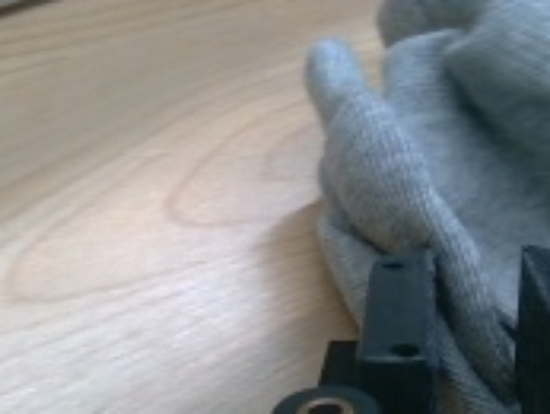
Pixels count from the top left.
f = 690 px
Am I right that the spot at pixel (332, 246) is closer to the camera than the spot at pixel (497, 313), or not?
Nope

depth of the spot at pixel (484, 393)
8.9 cm

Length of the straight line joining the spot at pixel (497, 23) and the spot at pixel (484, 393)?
5.0 cm

